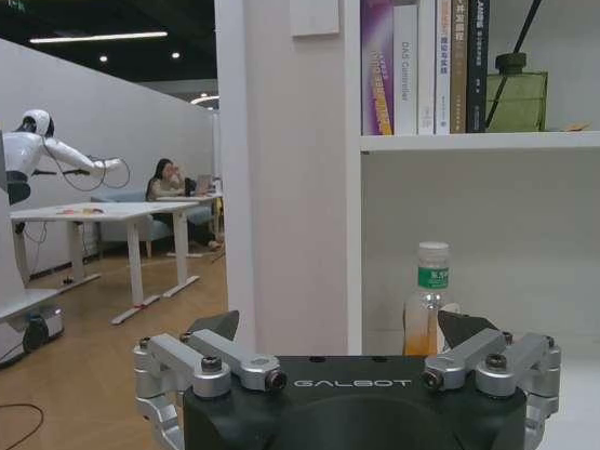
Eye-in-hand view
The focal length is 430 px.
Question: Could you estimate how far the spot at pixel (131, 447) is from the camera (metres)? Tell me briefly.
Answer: Its depth is about 1.68 meters.

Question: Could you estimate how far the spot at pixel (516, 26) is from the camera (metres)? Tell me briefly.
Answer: Its depth is about 0.68 meters.

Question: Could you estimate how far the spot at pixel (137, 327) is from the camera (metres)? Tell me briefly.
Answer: Its depth is about 2.92 meters.

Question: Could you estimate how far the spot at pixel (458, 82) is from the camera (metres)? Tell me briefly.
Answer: Its depth is about 0.54 meters.

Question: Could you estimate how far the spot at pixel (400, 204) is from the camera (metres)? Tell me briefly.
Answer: Its depth is about 0.76 meters.

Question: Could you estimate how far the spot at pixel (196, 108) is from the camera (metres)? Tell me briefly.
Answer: Its depth is about 7.32 meters.

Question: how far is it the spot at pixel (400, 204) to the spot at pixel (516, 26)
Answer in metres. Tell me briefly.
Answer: roughly 0.35 meters

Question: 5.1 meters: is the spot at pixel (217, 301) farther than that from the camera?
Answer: no

